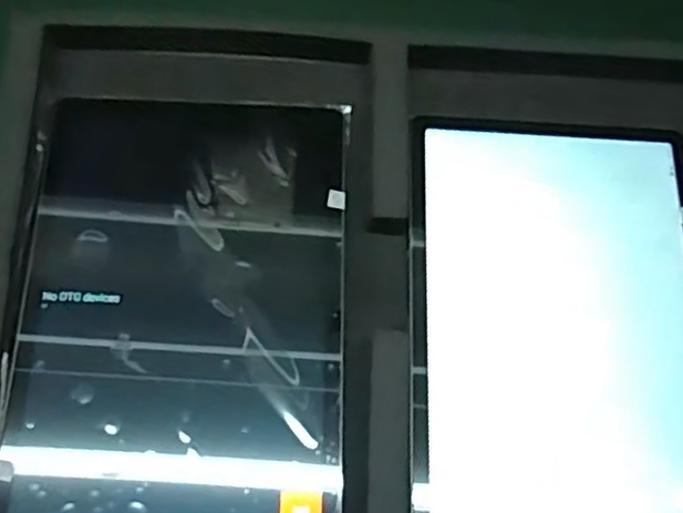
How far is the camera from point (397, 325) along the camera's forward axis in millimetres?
379

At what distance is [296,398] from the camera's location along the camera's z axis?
358mm

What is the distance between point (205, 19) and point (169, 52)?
1.17 inches

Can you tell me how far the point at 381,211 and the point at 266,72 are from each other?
120mm

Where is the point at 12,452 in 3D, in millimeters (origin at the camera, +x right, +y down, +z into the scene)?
(-160, 96, 341)

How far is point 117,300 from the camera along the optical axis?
1.234 feet

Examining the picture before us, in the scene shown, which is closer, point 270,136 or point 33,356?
point 33,356

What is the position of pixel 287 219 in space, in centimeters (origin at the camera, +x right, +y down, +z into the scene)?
(-3.1, -1.9, 39.7)

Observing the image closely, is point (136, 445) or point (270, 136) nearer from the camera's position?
point (136, 445)

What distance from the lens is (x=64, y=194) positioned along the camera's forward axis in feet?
1.286

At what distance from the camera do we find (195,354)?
363 millimetres

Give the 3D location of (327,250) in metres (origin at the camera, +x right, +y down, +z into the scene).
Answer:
(-0.008, -0.002, 0.389)

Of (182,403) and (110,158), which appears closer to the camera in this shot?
(182,403)

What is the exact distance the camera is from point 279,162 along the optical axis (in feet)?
1.358

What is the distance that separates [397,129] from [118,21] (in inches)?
7.07

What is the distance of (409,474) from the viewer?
352 mm

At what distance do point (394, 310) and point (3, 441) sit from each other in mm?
207

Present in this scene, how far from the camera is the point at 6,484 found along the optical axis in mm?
336

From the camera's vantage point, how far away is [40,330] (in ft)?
1.197

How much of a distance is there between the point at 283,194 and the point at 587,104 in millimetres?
207

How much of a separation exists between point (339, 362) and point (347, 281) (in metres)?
0.045
